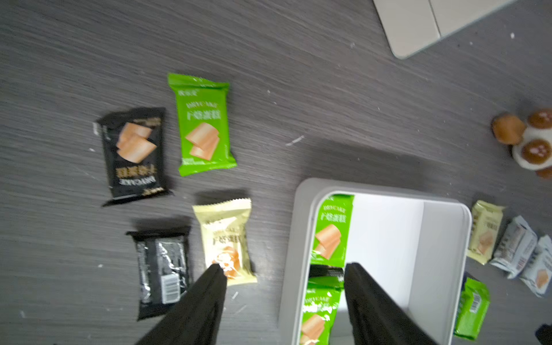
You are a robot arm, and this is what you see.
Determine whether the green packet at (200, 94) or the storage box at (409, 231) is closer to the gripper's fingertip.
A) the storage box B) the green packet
B
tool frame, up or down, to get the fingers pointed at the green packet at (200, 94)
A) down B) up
B
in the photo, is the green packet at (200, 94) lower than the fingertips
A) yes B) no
B
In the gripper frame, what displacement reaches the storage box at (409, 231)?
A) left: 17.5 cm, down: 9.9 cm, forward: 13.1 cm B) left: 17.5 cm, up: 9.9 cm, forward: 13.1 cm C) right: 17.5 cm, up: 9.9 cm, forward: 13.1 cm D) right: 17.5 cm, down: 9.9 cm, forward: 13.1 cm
D
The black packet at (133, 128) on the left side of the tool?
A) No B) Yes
B
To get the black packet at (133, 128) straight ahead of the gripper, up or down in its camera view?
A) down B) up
B
